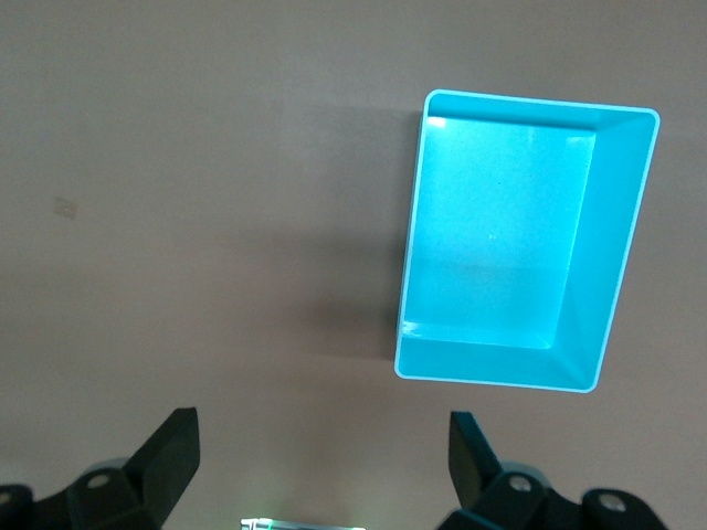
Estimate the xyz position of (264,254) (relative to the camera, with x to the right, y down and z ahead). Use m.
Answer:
(-0.122, -0.016, 0.570)

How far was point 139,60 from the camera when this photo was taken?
0.52m

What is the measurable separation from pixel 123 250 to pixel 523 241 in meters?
0.53

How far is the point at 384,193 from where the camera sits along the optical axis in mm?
548

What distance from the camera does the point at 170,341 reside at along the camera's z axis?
0.60 meters

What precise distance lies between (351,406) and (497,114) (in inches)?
17.18

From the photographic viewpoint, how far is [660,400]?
61.0 cm

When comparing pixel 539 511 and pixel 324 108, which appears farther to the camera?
pixel 324 108

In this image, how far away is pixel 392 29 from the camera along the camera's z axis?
0.50 meters

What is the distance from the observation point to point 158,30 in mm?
508

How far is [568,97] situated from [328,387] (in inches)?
19.38

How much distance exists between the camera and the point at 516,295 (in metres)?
0.58

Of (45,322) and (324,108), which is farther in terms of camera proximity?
(45,322)

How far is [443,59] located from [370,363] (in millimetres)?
407

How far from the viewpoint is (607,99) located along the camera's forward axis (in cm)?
51.6

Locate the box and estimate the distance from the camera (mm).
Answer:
(624,244), 463 mm

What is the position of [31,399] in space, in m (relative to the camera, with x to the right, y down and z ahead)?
(-0.482, 0.197, 0.629)

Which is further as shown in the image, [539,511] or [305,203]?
[305,203]
